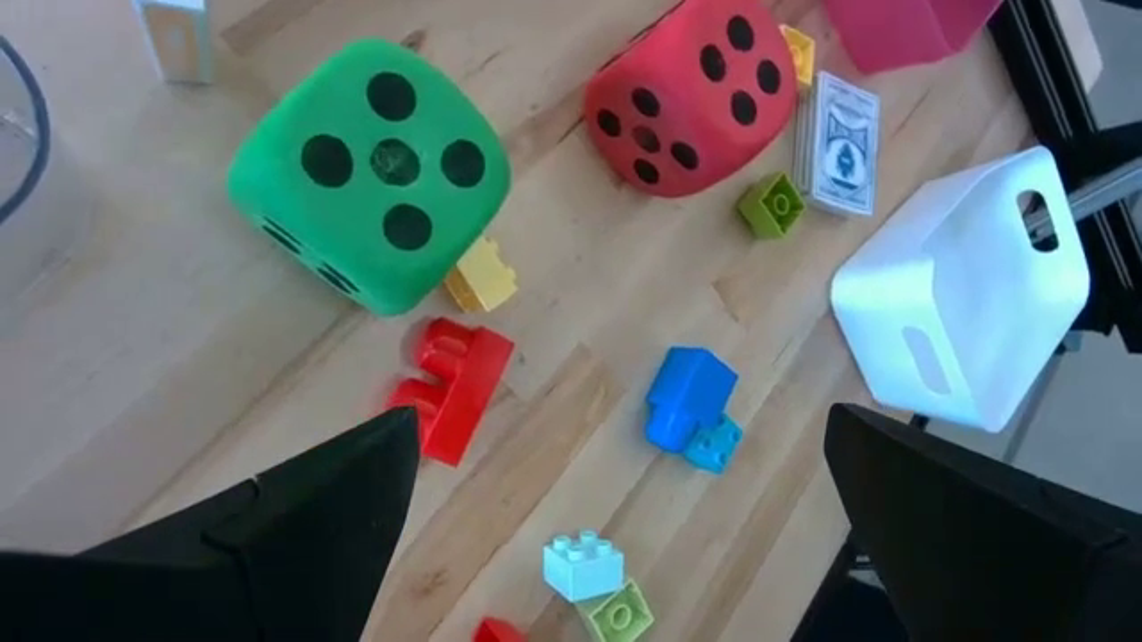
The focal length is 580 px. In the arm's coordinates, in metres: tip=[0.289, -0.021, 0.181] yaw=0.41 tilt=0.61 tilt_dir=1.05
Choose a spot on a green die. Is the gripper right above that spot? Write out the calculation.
Green die: pixel (370, 170)
Spot straight below the gripper: (403, 366)
Gap right in the image ≈ -0.029 m
Gap up in the image ≈ 0.072 m
Image right, in the arm's axes = (cos(yaw), sin(yaw)) = (cos(0.41), sin(0.41)) = (0.917, 0.399)
Image up, in the arm's axes = (-sin(yaw), cos(yaw)) = (-0.399, 0.917)
Move = gap right · image right + gap up · image up = -0.029 · (0.917, 0.399) + 0.072 · (-0.399, 0.917) = (-0.055, 0.054) m
New position = tip + move = (0.289, -0.021) + (-0.055, 0.054) = (0.234, 0.033) m
Length of the move = √((-0.055)² + 0.054²) = 0.077 m
Lined up (within 0.02 m)? 0.077 ≥ 0.02, so no
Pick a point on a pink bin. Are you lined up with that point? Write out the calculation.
Pink bin: pixel (898, 32)
Spot straight below the gripper: (403, 366)
Gap right in the image ≈ 0.331 m
Gap up in the image ≈ 0.226 m
Image right, in the arm's axes = (cos(yaw), sin(yaw)) = (cos(0.41), sin(0.41)) = (0.917, 0.399)
Image up, in the arm's axes = (-sin(yaw), cos(yaw)) = (-0.399, 0.917)
Move = gap right · image right + gap up · image up = 0.331 · (0.917, 0.399) + 0.226 · (-0.399, 0.917) = (0.213, 0.339) m
New position = tip + move = (0.289, -0.021) + (0.213, 0.339) = (0.502, 0.318) m
Length of the move = √(0.213² + 0.339²) = 0.400 m
Lined up (within 0.02 m)? 0.400 ≥ 0.02, so no
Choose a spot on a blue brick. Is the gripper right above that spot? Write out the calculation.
Blue brick: pixel (584, 576)
Spot straight below the gripper: (403, 366)
Gap right in the image ≈ 0.084 m
Gap up in the image ≈ -0.110 m
Image right, in the arm's axes = (cos(yaw), sin(yaw)) = (cos(0.41), sin(0.41)) = (0.917, 0.399)
Image up, in the arm's axes = (-sin(yaw), cos(yaw)) = (-0.399, 0.917)
Move = gap right · image right + gap up · image up = 0.084 · (0.917, 0.399) + (-0.110) · (-0.399, 0.917) = (0.121, -0.067) m
New position = tip + move = (0.289, -0.021) + (0.121, -0.067) = (0.410, -0.088) m
Length of the move = √(0.121² + (-0.067)²) = 0.138 m
Lined up (within 0.02 m)? 0.138 ≥ 0.02, so no
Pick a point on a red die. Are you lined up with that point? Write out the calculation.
Red die: pixel (691, 98)
Spot straight below the gripper: (403, 366)
Gap right in the image ≈ 0.114 m
Gap up in the image ≈ 0.125 m
Image right, in the arm's axes = (cos(yaw), sin(yaw)) = (cos(0.41), sin(0.41)) = (0.917, 0.399)
Image up, in the arm's axes = (-sin(yaw), cos(yaw)) = (-0.399, 0.917)
Move = gap right · image right + gap up · image up = 0.114 · (0.917, 0.399) + 0.125 · (-0.399, 0.917) = (0.055, 0.160) m
New position = tip + move = (0.289, -0.021) + (0.055, 0.160) = (0.344, 0.139) m
Length of the move = √(0.055² + 0.160²) = 0.169 m
Lined up (within 0.02 m)? 0.169 ≥ 0.02, so no
